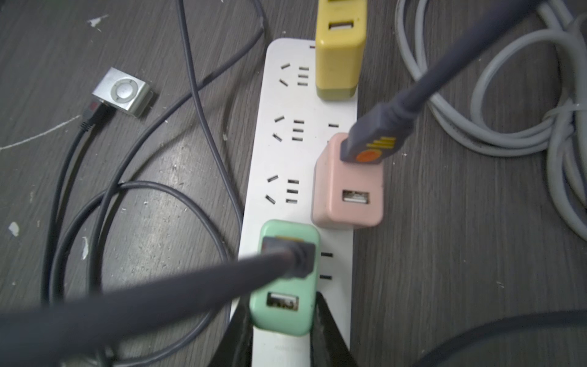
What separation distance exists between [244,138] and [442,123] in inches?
6.59

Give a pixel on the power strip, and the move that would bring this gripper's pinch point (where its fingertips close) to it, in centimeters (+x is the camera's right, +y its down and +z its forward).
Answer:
[286,153], offset (0.2, -7.2, 5.3)

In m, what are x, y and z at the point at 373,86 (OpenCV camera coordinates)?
(0.083, -0.084, 0.186)

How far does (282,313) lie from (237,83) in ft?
0.579

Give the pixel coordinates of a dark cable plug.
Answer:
[90, 111]

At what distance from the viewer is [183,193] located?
0.546ft

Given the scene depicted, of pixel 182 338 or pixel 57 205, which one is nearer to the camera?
pixel 182 338

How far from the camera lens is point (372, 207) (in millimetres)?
98

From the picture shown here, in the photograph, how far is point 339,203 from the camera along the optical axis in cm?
9.9

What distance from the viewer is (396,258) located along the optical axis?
155 mm

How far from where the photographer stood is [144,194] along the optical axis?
0.167 metres

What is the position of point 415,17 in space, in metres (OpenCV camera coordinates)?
(0.126, -0.148, 0.194)

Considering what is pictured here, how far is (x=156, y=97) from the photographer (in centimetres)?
18.7

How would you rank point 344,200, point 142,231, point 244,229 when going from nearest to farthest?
point 344,200 < point 244,229 < point 142,231

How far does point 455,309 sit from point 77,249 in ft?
0.937

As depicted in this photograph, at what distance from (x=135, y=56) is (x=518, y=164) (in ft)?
1.153

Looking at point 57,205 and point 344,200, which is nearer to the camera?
point 344,200

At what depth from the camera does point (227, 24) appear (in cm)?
20.2

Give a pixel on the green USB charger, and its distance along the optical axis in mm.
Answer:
(282, 317), 78 mm

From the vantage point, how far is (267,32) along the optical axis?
200mm
